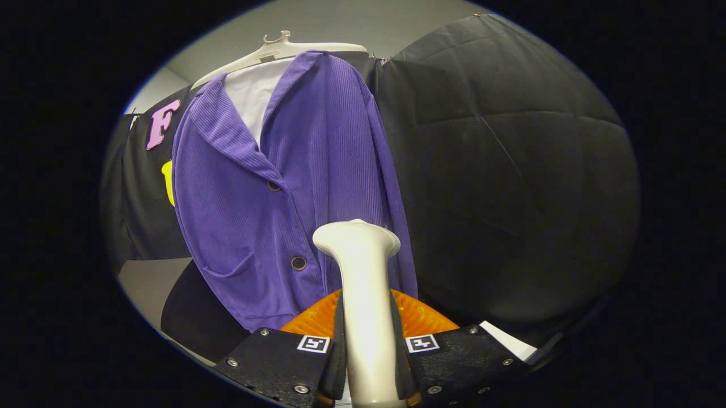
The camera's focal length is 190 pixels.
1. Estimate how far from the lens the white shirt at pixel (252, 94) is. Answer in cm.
Approximately 19 cm.
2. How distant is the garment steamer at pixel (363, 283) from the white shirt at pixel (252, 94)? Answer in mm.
334 mm
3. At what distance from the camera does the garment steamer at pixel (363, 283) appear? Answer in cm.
About 12 cm.
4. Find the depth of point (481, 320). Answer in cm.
The depth is 52 cm.
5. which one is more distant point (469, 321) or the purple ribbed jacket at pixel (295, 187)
The farther one is point (469, 321).
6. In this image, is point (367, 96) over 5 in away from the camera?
yes
